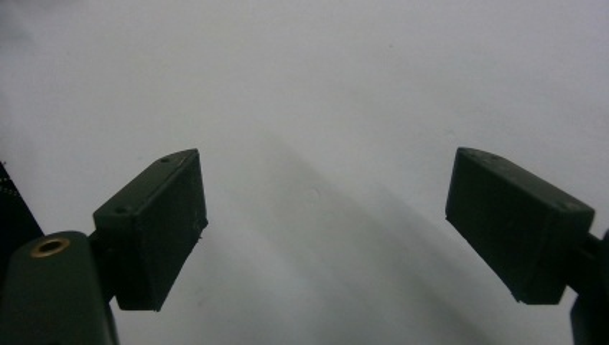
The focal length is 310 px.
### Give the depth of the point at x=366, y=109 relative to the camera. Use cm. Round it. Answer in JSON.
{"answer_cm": 15}

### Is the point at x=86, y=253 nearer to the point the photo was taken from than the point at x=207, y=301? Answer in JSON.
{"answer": true}

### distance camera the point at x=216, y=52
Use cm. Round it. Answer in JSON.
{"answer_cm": 18}

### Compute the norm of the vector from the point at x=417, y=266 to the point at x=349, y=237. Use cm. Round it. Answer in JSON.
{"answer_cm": 3}

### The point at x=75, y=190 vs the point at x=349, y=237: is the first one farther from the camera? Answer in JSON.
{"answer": true}

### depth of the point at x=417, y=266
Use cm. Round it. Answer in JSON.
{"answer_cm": 12}

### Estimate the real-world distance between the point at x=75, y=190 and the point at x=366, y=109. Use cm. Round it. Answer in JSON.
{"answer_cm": 15}

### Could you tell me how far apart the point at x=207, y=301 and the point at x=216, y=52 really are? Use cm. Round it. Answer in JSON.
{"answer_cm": 14}

